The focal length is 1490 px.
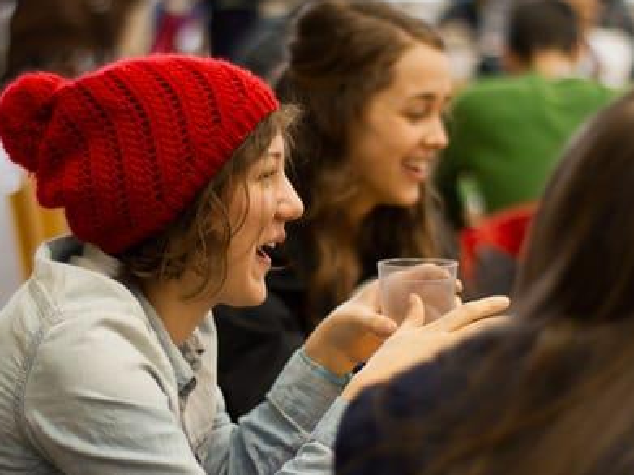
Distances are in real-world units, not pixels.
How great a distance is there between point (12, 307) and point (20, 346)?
0.07 metres

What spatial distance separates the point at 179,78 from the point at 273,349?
661 mm

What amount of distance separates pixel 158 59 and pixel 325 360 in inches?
15.9

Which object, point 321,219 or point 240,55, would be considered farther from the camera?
point 240,55

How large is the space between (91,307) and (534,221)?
0.61 meters

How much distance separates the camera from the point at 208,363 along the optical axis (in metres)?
1.86

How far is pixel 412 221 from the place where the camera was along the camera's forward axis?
2557mm

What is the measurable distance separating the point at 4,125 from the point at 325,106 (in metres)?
0.89

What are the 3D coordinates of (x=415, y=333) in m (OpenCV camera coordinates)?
(0.10, 0.10, 1.55)

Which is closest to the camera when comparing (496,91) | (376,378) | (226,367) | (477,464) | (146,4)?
(477,464)

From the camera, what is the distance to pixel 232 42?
562 centimetres

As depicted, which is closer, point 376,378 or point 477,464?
point 477,464

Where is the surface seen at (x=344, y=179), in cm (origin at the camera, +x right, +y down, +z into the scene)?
(5, -10, 248)

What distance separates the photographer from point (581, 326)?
106 centimetres

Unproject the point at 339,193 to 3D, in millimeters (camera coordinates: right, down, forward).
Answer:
(37, -72, 2466)

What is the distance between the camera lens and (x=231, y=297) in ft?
5.73

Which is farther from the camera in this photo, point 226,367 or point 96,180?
point 226,367

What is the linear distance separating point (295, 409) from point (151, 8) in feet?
15.4

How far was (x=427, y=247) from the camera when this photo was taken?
2.54 metres

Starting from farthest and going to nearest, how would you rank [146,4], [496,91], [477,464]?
[146,4] > [496,91] > [477,464]

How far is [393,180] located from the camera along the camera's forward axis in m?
2.50

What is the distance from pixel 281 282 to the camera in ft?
7.83

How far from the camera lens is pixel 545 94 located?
12.4 feet
